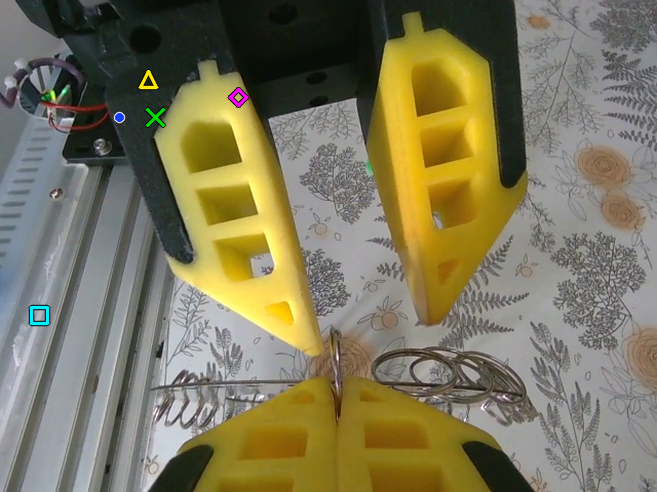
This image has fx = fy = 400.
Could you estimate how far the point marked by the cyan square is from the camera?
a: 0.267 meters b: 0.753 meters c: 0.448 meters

a

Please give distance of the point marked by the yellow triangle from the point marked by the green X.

0.007 meters.

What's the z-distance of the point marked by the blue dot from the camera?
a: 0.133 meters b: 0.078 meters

b

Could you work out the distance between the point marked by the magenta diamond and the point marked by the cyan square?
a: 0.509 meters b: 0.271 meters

b

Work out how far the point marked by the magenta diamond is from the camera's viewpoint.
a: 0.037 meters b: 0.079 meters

b

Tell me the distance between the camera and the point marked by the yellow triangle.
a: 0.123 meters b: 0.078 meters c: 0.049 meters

b

